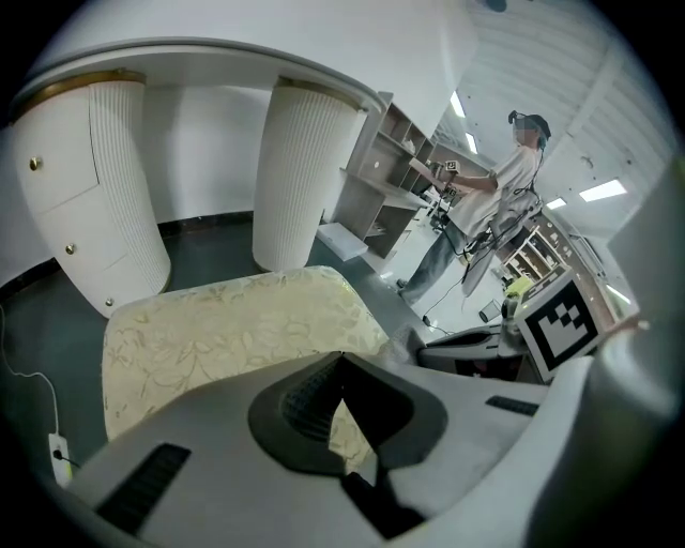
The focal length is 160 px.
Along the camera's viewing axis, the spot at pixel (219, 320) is 139mm out.
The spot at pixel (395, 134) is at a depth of 1039mm.
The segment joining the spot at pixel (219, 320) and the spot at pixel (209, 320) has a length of 11mm.
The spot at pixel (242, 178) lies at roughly 718mm from the camera.
